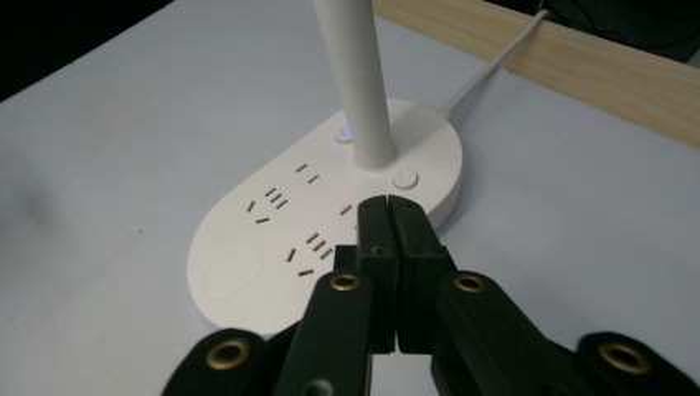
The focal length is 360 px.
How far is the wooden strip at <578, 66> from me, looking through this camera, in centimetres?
roughly 28.1 cm
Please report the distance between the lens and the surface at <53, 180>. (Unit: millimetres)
roughly 312 mm
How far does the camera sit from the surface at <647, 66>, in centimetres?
roughly 26.7 cm
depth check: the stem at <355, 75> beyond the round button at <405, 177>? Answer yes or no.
no
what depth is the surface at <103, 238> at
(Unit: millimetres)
roughly 265 mm
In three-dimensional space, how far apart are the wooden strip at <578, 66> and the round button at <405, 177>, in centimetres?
roughly 19.4 cm
